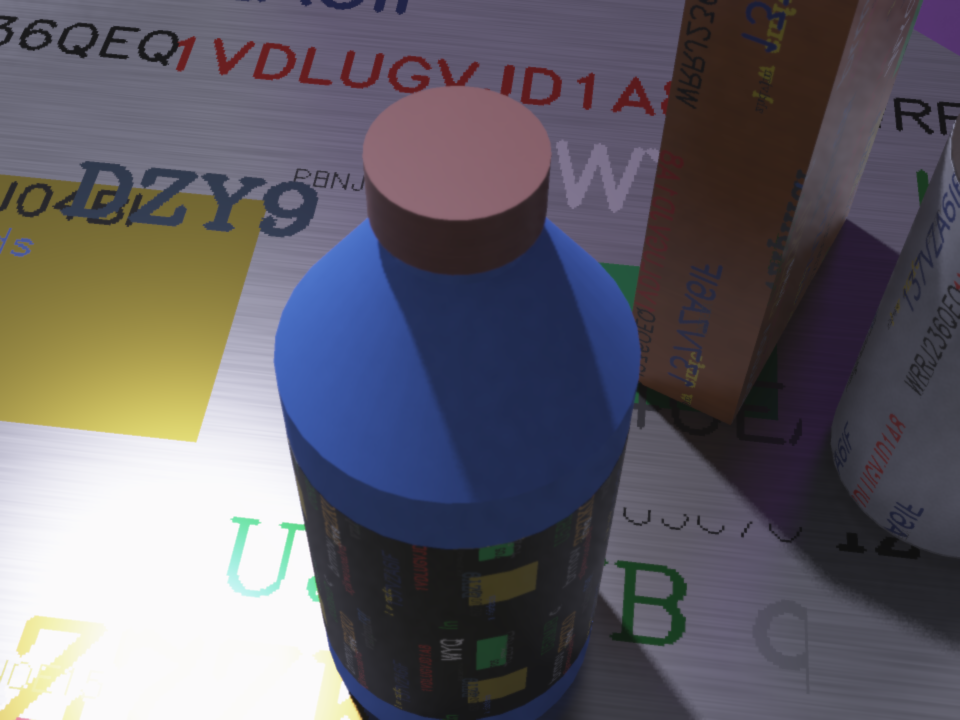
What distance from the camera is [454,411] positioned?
22.2 cm

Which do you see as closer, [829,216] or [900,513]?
[900,513]

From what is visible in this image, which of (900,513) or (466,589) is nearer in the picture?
(466,589)

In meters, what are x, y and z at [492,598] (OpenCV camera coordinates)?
(0.002, 0.047, 0.260)

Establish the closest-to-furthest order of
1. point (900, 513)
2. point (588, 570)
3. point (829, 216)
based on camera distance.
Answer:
point (588, 570), point (900, 513), point (829, 216)

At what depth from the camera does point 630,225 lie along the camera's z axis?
425mm

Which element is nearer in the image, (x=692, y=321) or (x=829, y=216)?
(x=692, y=321)

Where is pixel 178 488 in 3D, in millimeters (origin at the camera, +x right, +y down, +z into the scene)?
(-84, 36, 364)

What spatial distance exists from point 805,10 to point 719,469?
0.147 metres

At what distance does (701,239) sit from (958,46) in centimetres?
20.5

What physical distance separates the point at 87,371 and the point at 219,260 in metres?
0.055

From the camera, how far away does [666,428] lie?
14.89 inches

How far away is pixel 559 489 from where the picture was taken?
0.235 meters

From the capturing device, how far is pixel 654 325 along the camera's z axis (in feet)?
1.192

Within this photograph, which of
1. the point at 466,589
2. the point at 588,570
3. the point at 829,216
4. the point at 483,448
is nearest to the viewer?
the point at 483,448

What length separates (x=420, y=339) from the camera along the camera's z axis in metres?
0.218

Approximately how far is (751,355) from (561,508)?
0.127m

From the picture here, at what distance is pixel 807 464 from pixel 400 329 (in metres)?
0.189

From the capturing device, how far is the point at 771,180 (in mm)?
302

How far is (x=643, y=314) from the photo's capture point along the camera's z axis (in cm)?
36.2

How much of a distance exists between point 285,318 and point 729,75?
11.3 cm

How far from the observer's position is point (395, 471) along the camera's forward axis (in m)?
0.228

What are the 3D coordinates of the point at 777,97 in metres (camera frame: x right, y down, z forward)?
(0.065, -0.057, 0.284)
